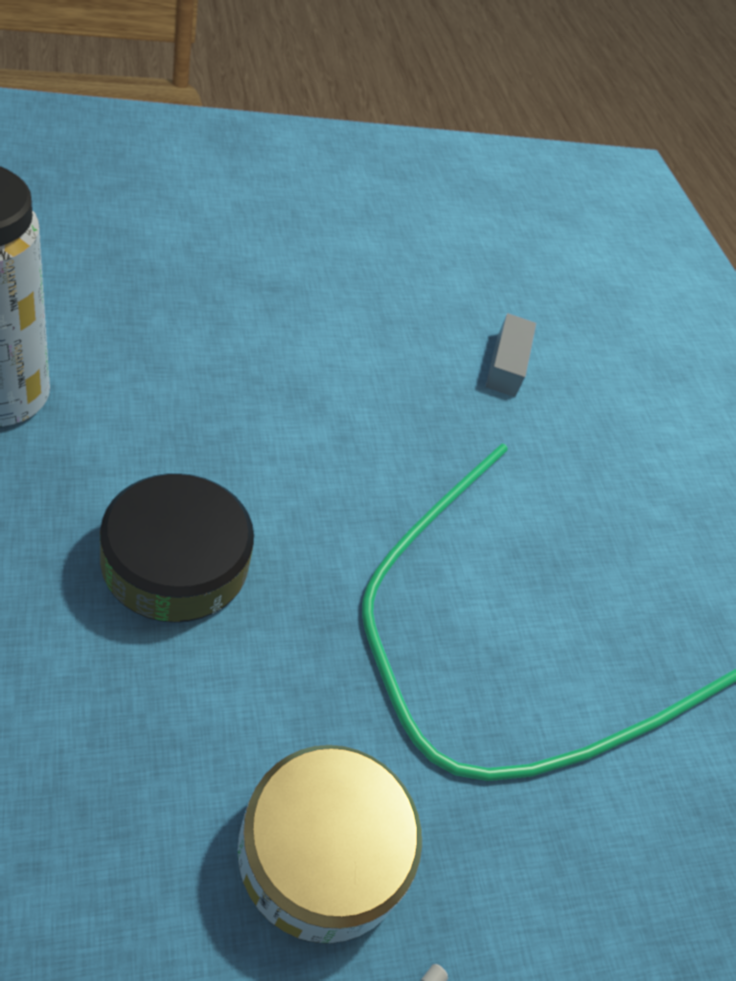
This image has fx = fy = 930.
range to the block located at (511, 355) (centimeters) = 69.4
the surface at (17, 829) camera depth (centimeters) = 43.7
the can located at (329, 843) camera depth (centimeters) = 42.9
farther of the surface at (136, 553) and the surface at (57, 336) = surface at (57, 336)
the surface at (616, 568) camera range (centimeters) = 61.6
